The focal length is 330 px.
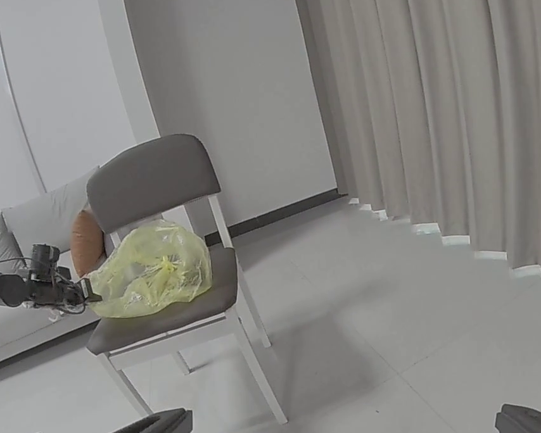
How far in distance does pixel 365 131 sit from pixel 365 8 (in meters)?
0.694

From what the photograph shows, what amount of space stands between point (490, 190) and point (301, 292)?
0.937 metres

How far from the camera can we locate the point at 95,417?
42.10 inches

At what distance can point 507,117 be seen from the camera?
36.00 inches

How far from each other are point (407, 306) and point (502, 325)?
36.1 centimetres

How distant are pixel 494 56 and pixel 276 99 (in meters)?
1.590

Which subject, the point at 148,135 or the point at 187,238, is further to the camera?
the point at 148,135

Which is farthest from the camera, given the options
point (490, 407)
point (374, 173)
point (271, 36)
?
point (271, 36)

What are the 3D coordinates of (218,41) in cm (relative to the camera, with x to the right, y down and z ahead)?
(-38.6, -119.8, 216.8)

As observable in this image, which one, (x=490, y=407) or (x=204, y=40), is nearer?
(x=490, y=407)

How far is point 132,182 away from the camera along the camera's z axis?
96.7 centimetres

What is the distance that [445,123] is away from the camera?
4.180 ft

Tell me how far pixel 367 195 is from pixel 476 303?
1.250 m

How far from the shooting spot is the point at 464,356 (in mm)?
805

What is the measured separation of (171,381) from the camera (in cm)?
115.7

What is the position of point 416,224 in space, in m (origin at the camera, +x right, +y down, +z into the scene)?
(0.788, 0.034, 1.665)

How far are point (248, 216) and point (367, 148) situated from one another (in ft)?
3.397

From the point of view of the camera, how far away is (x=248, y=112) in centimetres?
232.4

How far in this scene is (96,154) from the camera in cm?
214.1

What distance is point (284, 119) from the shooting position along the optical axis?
7.837ft

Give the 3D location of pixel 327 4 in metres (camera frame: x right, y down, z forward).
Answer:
(0.300, -1.311, 1.830)

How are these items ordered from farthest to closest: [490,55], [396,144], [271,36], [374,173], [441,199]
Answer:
[271,36] > [374,173] > [396,144] > [441,199] > [490,55]

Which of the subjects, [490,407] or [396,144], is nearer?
[490,407]
